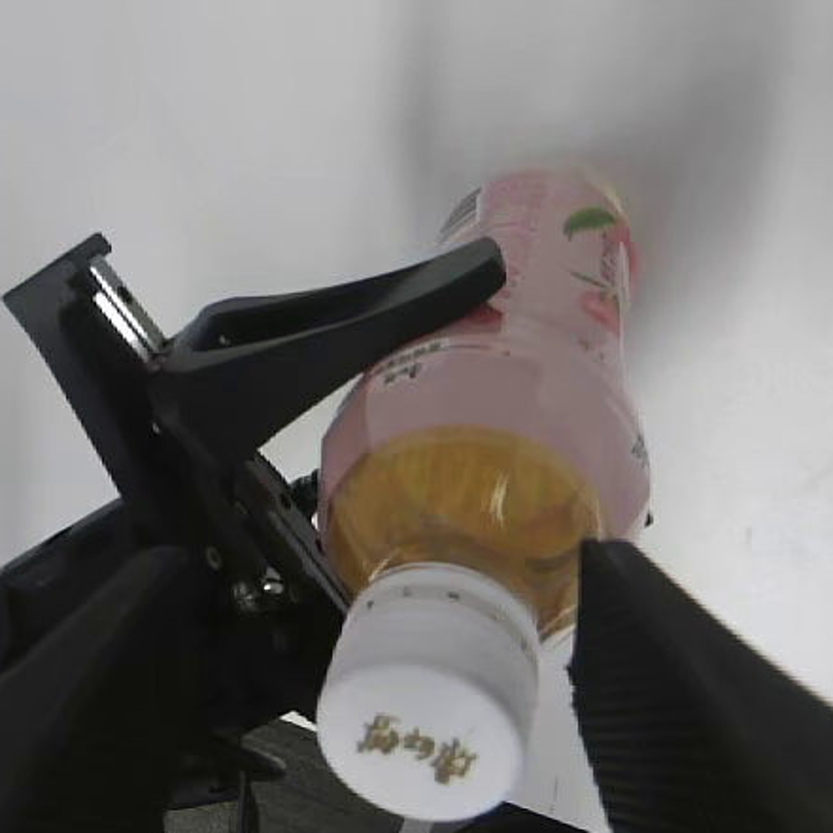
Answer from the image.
Does a 5.4 centimeters opening suffice to grasp the cap across its width? yes
Between the bottle at (484, 452) and the cap at (429, 690), what's the distance? A rough figure will do. Reply in plain English. Just about 4 centimeters.
